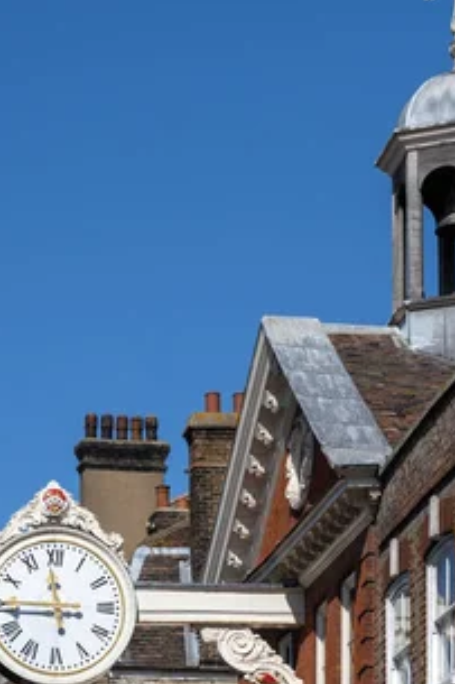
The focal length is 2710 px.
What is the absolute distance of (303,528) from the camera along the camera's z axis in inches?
1316

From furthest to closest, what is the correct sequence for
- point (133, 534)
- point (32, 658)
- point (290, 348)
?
point (133, 534), point (290, 348), point (32, 658)

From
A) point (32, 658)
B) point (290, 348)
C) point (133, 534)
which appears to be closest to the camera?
point (32, 658)

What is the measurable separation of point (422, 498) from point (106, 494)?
2683 centimetres

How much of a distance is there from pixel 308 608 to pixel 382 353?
3.50 m

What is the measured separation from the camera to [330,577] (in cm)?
3378

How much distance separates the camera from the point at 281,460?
120 feet

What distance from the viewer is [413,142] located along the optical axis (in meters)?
35.5

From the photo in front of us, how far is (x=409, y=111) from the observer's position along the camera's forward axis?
36006 mm

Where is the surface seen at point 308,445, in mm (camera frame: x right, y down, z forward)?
(1031, 1318, 34588)

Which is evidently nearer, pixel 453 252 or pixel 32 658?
pixel 32 658

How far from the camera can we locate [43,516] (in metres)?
30.1

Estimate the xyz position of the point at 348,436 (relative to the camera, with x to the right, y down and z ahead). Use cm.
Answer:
(146, 113, 3261)

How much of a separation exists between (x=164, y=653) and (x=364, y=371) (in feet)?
44.8

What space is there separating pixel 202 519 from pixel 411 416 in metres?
12.7

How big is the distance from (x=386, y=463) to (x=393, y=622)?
5.97 feet

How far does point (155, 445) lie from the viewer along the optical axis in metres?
55.7

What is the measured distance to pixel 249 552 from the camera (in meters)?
38.4

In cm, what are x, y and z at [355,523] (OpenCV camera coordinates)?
(152, 215, 3211)

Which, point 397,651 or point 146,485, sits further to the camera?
point 146,485

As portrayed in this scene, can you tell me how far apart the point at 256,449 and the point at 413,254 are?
3482 mm

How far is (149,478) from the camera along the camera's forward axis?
5581cm

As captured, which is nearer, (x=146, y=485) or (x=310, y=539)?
(x=310, y=539)
